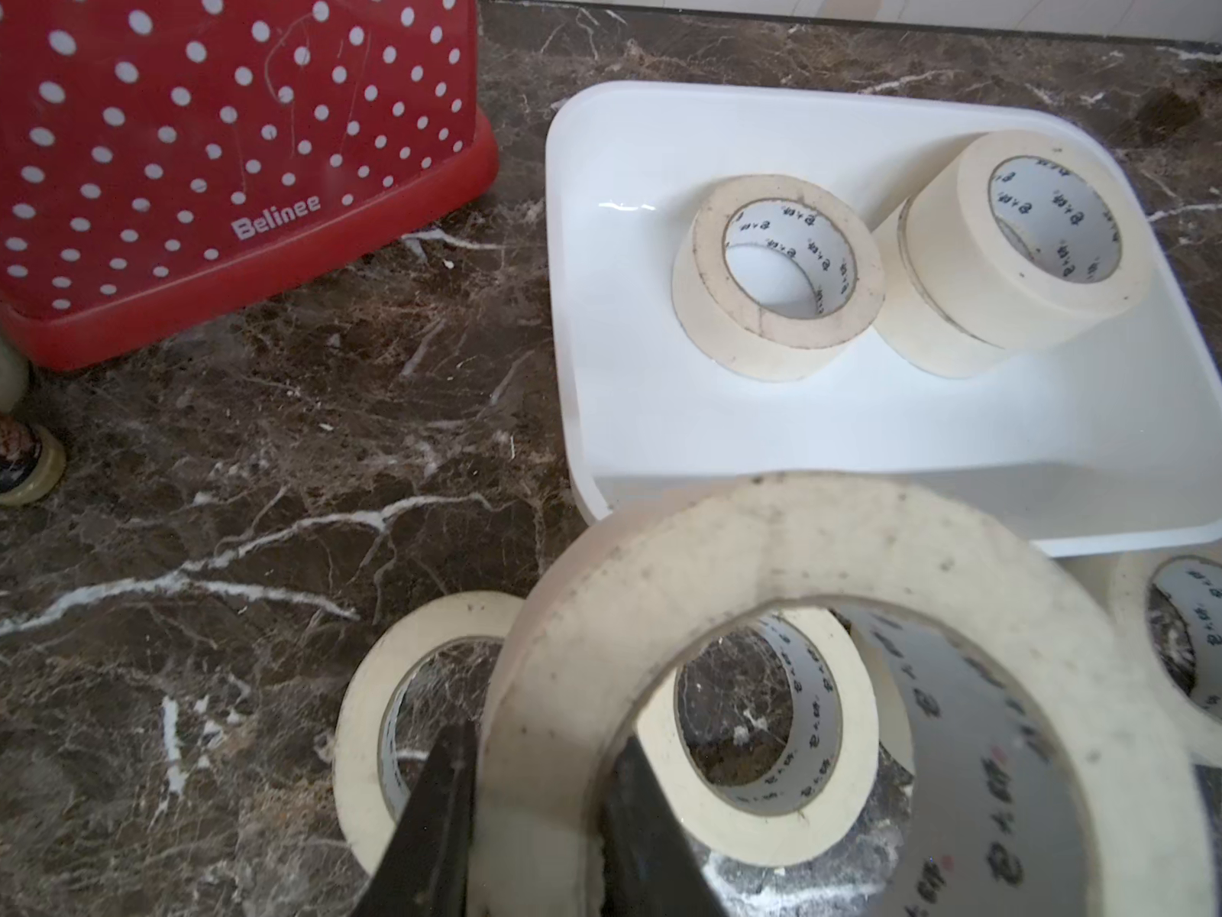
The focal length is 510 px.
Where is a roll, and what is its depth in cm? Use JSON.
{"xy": [781, 215], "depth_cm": 32.3}
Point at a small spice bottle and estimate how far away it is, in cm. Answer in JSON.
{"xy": [17, 466], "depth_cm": 23.8}
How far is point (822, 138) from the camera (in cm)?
31.6
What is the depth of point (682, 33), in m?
0.405
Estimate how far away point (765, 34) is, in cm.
41.5
